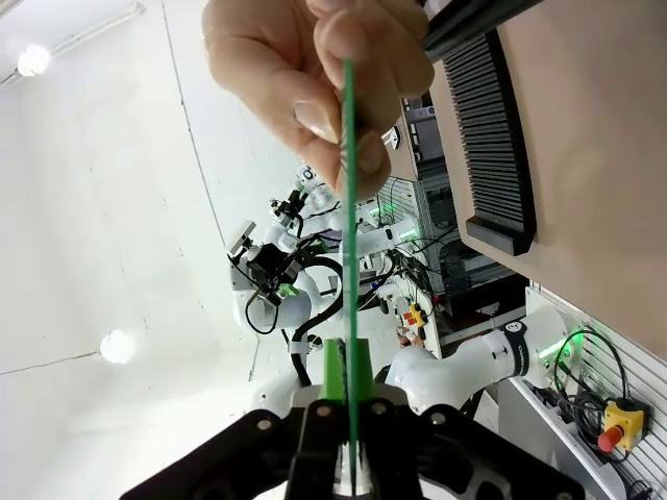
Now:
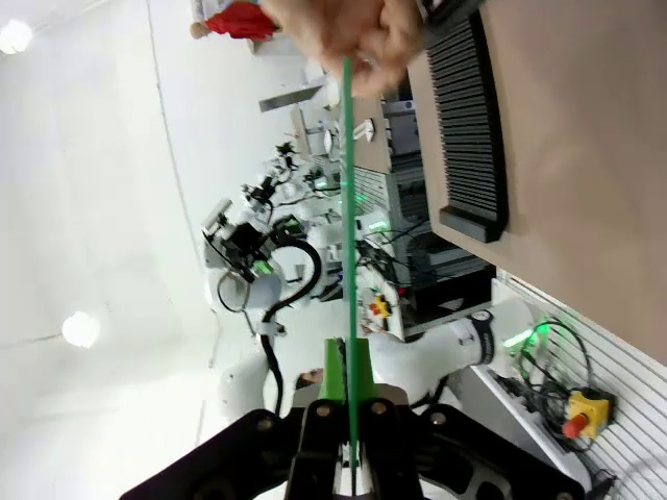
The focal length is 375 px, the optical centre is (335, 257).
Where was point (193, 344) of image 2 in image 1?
[230, 357]
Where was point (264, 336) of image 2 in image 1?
[295, 355]
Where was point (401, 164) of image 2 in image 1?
[429, 170]
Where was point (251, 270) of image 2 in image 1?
[277, 293]
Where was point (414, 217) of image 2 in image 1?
[445, 223]
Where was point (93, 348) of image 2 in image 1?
[129, 364]
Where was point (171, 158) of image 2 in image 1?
[200, 175]
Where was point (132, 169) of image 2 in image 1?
[162, 187]
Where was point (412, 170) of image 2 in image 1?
[439, 176]
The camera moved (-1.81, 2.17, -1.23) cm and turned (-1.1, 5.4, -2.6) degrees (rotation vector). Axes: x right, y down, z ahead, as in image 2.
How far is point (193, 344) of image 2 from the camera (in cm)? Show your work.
In image 1: (230, 357)
Lens distortion: too large to triangulate
Estimated depth ≈ 513.1 cm
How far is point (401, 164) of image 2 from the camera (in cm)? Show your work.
In image 1: (429, 170)
Lens distortion: small
Without the rotation = (429, 170) rotated by (1.1, -5.4, 2.6) degrees = (396, 168)
Disparity in x = 396 - 401 = -5 px, too small to triangulate
Estimated depth ≈ 185.4 cm
